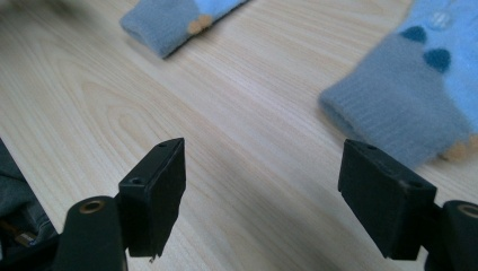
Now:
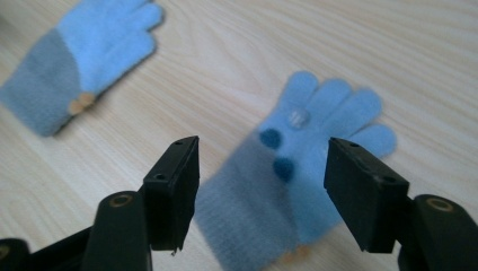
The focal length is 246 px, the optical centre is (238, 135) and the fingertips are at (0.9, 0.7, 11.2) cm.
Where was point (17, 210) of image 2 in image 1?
[127, 122]
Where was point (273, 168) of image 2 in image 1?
[424, 60]
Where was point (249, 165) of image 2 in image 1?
[392, 61]
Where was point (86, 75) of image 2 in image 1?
[203, 3]
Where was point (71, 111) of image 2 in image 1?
[190, 30]
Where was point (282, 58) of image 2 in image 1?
out of view
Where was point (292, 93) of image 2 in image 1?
[425, 4]
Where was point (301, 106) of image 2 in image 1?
[442, 10]
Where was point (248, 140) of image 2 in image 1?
[386, 40]
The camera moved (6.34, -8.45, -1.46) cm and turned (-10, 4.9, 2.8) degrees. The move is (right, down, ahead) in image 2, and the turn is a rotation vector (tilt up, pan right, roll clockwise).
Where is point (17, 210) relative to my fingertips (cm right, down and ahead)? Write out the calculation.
In image 1: (127, 122)
Lens distortion: small
Without the rotation = (127, 122) rotated by (10, -4.9, -2.8) degrees = (96, 83)
Disparity in y = 83 - 210 = -127 px
Pixels from centre = 83 - 135 = -52 px
Depth = (focal length · move down - pixels from centre · move ahead) / disparity = (246 · (-8.45) - (-52) · (-1.46)) / (-127) = (-2078.7 - 75.92) / (-127) = -2154.62 / (-127) = 17.0 cm
Right of the camera = (x - centre x) · depth / focal length = (17 - 238) · 17.0 / 246 = -15.3 cm
Down from the camera = (y - centre y) · depth / focal length = (210 - 135) · 17.0 / 246 = 5.2 cm
Offset = (right, down, depth) - fingertips = (-15.3, 5.2, 17.0) - (0.9, 0.7, 11.2) = (-16.2, 4.5, 5.8) cm
If I closed now, would that point be between the fingertips? no
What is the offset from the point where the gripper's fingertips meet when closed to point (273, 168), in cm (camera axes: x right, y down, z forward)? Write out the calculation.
In image 1: (424, 60)
Lens distortion: small
Without the rotation = (424, 60) rotated by (10, -4.9, -2.8) degrees = (400, 7)
Disparity in y = 7 - 168 = -161 px
Pixels from centre = 7 - 135 = -128 px
Depth = (focal length · move down - pixels from centre · move ahead) / disparity = (246 · (-8.45) - (-128) · (-1.46)) / (-161) = (-2078.7 - 186.88) / (-161) = -2265.58 / (-161) = 14.1 cm
Right of the camera = (x - centre x) · depth / focal length = (273 - 238) · 14.1 / 246 = 2.0 cm
Down from the camera = (y - centre y) · depth / focal length = (168 - 135) · 14.1 / 246 = 1.9 cm
Offset = (right, down, depth) - fingertips = (2.0, 1.9, 14.1) - (0.9, 0.7, 11.2) = (1.1, 1.2, 2.9) cm
If I closed now, would that point be between the fingertips? no
